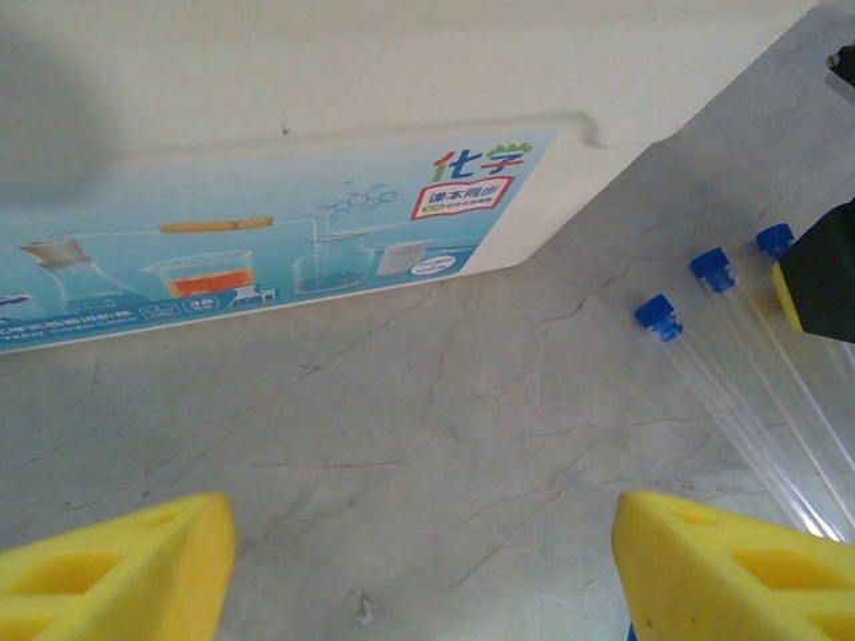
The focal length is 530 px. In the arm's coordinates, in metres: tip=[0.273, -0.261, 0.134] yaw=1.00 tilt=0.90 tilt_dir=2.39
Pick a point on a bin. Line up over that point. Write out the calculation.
Bin: at (335, 80)
Where the gripper would land: (356, 540)
Offset right in the image ≈ -0.022 m
Offset up in the image ≈ 0.073 m
Image right, in the arm's axes = (cos(yaw), sin(yaw)) = (cos(1.00), sin(1.00)) = (0.540, 0.841)
Image up, in the arm's axes = (-sin(yaw), cos(yaw)) = (-0.841, 0.540)
Move = offset right × image right + offset up × image up = -0.022 × (0.540, 0.841) + 0.073 × (-0.841, 0.540) = (-0.073, 0.021) m
New position = tip + move = (0.273, -0.261) + (-0.073, 0.021) = (0.200, -0.240) m
Distance to move = √((-0.073)² + 0.021²) = 0.076 m
Already lined up (within 0.02 m)? 0.076 ≥ 0.02, so no
